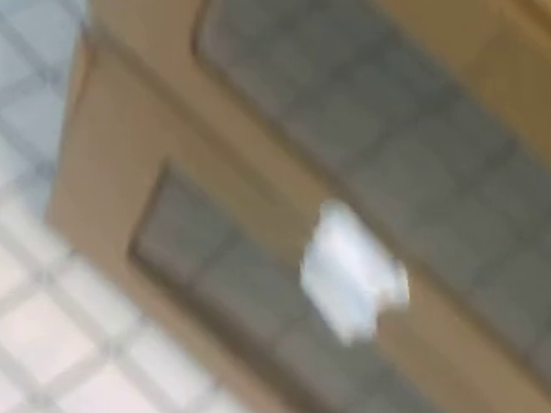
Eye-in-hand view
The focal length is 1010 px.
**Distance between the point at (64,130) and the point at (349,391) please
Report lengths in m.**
About 0.157 meters.

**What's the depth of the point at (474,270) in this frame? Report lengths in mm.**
About 310 millimeters.

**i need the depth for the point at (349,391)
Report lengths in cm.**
About 41.2 centimeters.

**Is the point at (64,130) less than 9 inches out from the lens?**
No.

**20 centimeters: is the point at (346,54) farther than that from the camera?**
Yes.

